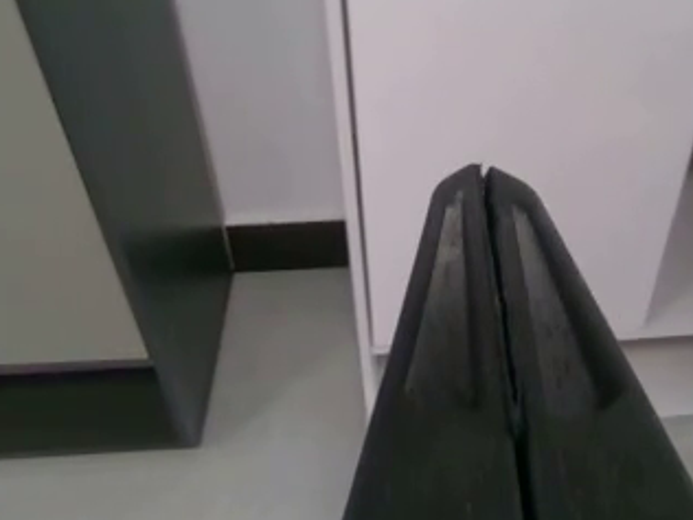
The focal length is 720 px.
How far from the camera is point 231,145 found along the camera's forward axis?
2.649ft

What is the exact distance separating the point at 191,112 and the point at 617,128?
45.5 centimetres

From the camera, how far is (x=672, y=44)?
17.16 inches

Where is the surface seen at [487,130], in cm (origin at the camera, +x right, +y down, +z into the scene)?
(9.8, -8.9, 48.3)

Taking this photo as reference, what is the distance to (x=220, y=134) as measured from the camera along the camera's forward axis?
798mm

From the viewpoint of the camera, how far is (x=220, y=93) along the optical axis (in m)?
0.766

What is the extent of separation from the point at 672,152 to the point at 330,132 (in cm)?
39.7

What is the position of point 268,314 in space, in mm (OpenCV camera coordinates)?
(-88, 63, 855)

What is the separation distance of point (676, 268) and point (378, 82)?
38.0 centimetres

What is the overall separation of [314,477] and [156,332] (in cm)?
20.1

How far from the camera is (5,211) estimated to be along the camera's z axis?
53.5cm

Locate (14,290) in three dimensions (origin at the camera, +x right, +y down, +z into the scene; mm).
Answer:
(-254, 23, 585)

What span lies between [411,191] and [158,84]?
277mm

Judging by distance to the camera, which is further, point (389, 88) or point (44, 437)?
point (44, 437)

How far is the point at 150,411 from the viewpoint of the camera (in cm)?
70.7

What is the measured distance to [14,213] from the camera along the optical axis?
1.759 ft

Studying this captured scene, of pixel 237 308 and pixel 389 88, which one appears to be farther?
pixel 237 308

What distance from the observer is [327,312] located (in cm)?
84.4

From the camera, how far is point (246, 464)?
0.705 meters

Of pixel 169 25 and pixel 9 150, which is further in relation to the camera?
pixel 169 25

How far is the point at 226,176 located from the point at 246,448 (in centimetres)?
30.4
